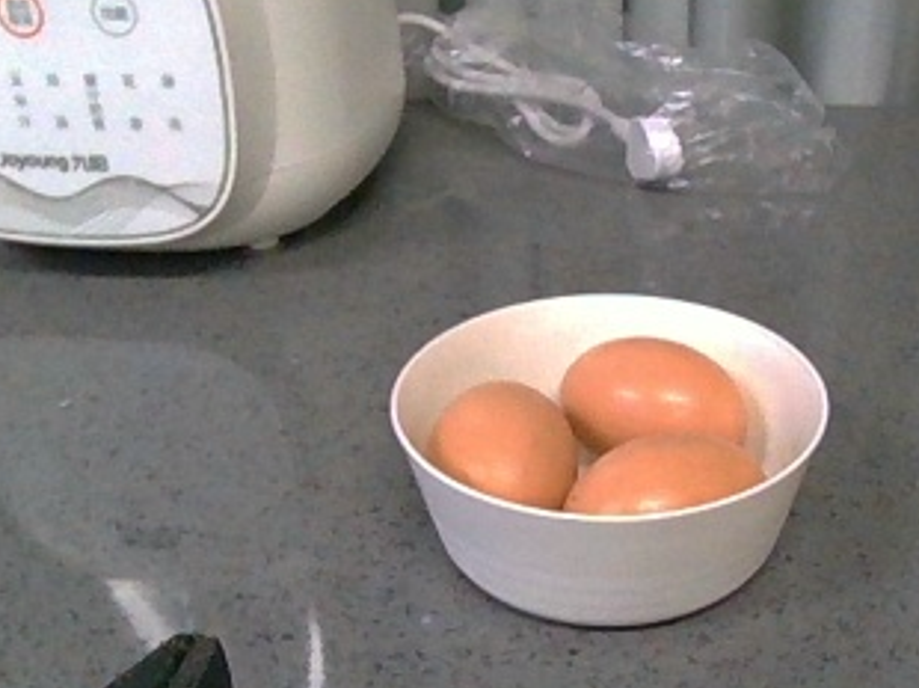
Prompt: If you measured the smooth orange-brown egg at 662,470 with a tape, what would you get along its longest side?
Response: 2 inches.

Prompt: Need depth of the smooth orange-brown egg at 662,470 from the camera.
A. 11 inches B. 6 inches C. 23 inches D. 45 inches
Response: A.

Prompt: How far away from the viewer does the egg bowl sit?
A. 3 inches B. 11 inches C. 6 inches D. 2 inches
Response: B.

